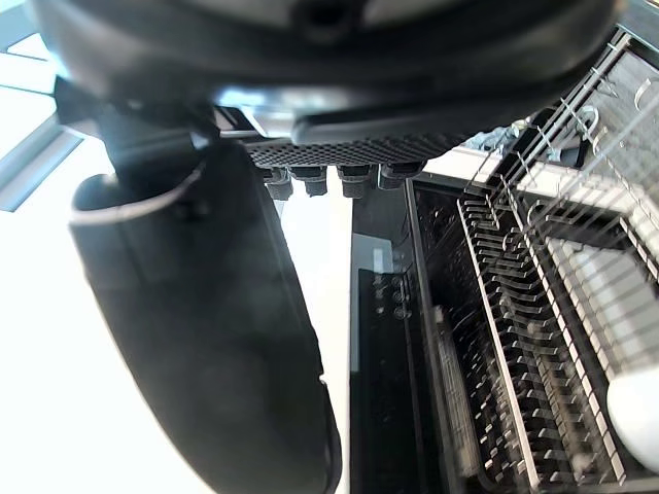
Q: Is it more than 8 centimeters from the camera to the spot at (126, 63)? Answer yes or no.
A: no
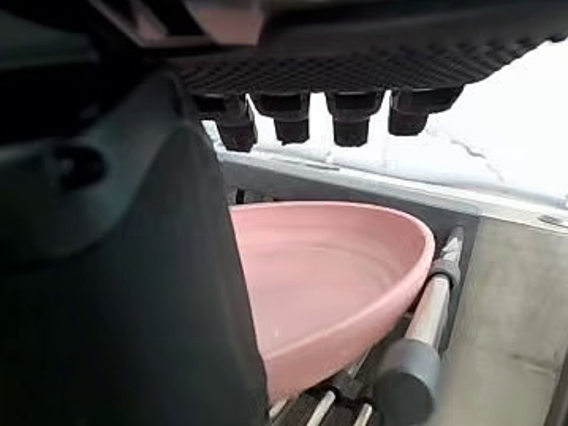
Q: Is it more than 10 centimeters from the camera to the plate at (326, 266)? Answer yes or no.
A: yes
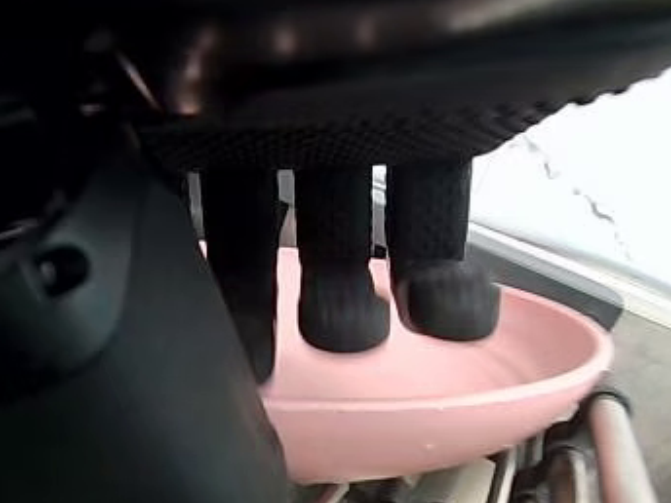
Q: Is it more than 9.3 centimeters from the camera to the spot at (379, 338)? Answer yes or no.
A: yes
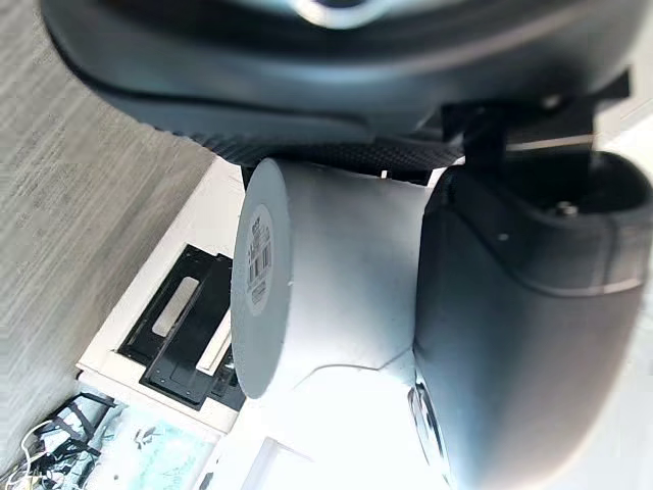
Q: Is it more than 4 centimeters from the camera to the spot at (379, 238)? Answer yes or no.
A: yes
